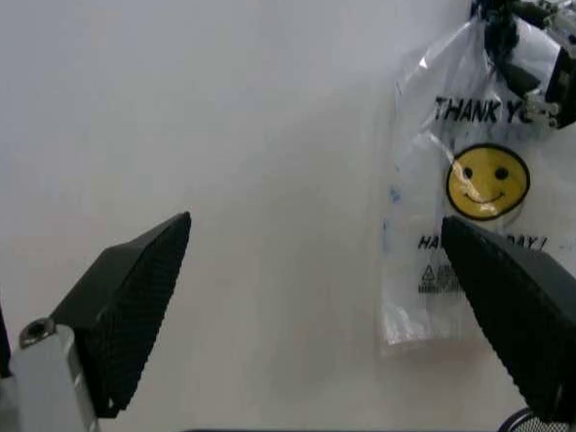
In terms of distance to the camera, which is greater: the spot at (369, 311) or the spot at (428, 178)?
spot at (369, 311)
In terms of distance to the camera, which is greater: the spot at (247, 381) or the spot at (388, 212)?
spot at (247, 381)
What depth would a depth sensor at the camera report for the spot at (315, 161)? Use cm. Roughly is fine. Digits only.
48
In the actual world, the spot at (168, 385) is how far from the spot at (469, 406)? Use cm. Roughly is fine. Digits only.
53
